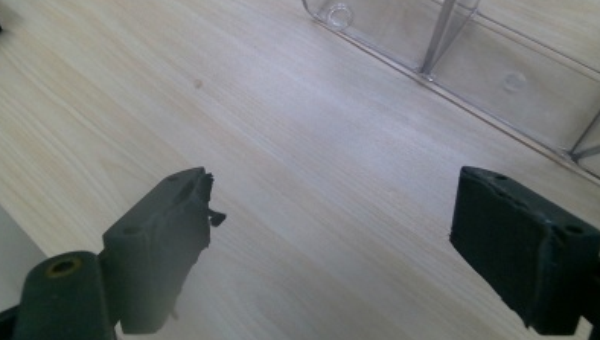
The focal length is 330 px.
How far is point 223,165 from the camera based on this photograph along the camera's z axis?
0.660 feet

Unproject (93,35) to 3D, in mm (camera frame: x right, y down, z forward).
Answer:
(-151, -99, 240)

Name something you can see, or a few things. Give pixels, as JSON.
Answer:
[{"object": "clear container", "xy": [472, 52]}]

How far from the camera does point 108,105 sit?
0.747ft

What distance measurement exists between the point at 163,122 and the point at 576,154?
23.2cm

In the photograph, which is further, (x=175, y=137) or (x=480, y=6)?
(x=175, y=137)

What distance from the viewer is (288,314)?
180 millimetres

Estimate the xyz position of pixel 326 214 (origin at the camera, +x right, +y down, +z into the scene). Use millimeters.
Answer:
(15, 24, 183)

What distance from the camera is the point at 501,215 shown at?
0.252ft

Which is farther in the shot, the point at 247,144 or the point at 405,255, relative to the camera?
the point at 247,144

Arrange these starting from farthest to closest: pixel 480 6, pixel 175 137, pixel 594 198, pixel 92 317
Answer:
pixel 175 137 > pixel 480 6 > pixel 594 198 > pixel 92 317

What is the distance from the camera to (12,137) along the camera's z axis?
9.58 inches

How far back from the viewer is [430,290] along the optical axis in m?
0.166

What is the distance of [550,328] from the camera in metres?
0.068

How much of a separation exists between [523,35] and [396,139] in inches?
3.37

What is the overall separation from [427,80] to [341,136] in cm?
5.6

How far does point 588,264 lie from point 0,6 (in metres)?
0.391

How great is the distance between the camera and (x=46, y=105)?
24.1cm
